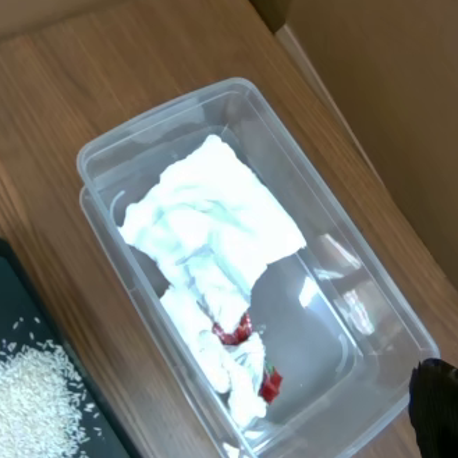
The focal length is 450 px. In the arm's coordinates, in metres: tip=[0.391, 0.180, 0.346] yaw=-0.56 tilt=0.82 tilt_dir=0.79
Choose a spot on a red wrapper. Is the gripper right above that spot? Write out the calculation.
Red wrapper: at (238, 333)
Where the gripper would land: (107, 374)
Offset right in the picture ~ 0.114 m
Offset up in the picture ~ 0.037 m
Picture right, in the arm's axes = (cos(yaw), sin(yaw)) = (cos(-0.56), sin(-0.56)) = (0.847, -0.531)
Picture up, in the arm's axes = (-sin(yaw), cos(yaw)) = (0.531, 0.847)
Move = offset right * picture right + offset up * picture up = 0.114 * (0.847, -0.531) + 0.037 * (0.531, 0.847) = (0.116, -0.029) m
Target = tip + move = (0.391, 0.180) + (0.116, -0.029) = (0.507, 0.151) m
Distance to move = sqrt(0.116**2 + (-0.029)**2) = 0.120 m
Lined up (within 0.02 m)? 0.120 >= 0.02, so no
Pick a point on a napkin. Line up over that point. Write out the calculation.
Napkin: at (210, 223)
Where the gripper would land: (107, 374)
Offset right in the picture ~ 0.088 m
Offset up in the picture ~ 0.142 m
Picture right, in the arm's axes = (cos(yaw), sin(yaw)) = (cos(-0.56), sin(-0.56)) = (0.847, -0.531)
Picture up, in the arm's axes = (-sin(yaw), cos(yaw)) = (0.531, 0.847)
Move = offset right * picture right + offset up * picture up = 0.088 * (0.847, -0.531) + 0.142 * (0.531, 0.847) = (0.150, 0.074) m
Target = tip + move = (0.391, 0.180) + (0.150, 0.074) = (0.541, 0.254) m
Distance to move = sqrt(0.150**2 + 0.074**2) = 0.167 m
Lined up already (within 0.02 m)? 0.167 >= 0.02, so no
